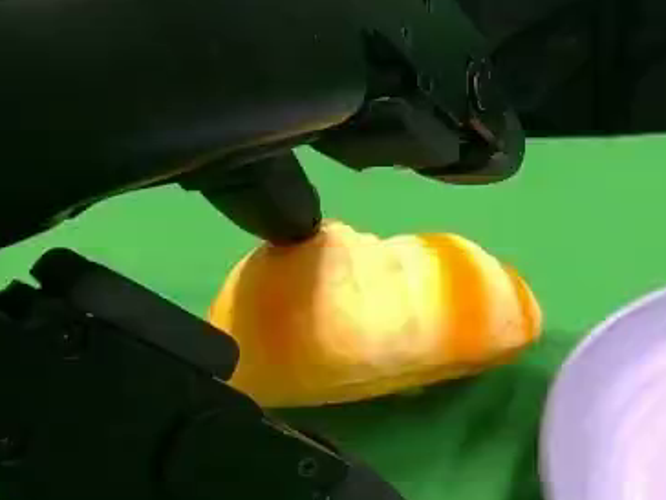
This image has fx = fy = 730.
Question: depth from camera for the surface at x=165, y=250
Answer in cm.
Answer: about 39.3 centimetres

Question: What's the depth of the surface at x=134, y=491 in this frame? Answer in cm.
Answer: about 9.2 centimetres

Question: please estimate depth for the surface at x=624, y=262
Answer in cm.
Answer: about 29.6 centimetres

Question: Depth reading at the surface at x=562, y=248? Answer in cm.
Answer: about 31.8 centimetres

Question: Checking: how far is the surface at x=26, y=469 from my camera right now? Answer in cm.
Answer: about 8.5 centimetres

